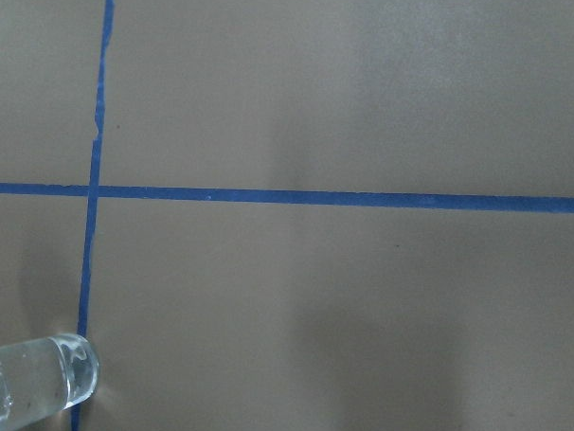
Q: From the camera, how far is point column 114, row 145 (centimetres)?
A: Roughly 38.4 centimetres from the viewpoint.
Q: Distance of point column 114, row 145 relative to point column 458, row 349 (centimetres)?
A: Approximately 32.0 centimetres.
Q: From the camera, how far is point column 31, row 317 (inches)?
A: 15.7 inches, roughly.
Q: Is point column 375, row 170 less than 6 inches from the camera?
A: No.
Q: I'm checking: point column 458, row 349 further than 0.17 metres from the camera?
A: Yes.
